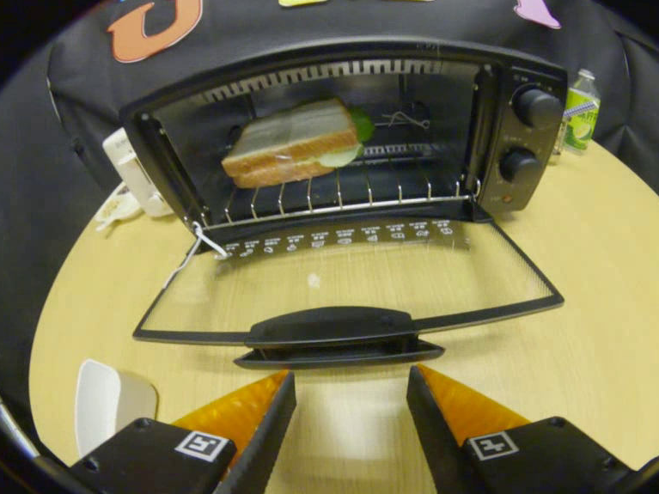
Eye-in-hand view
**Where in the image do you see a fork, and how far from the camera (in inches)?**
Can't see any fork

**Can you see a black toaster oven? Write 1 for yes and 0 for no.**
1

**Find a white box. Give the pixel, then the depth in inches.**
(134, 173), 11.2 inches

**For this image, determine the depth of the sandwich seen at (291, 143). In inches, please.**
7.3

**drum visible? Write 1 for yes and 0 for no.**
0

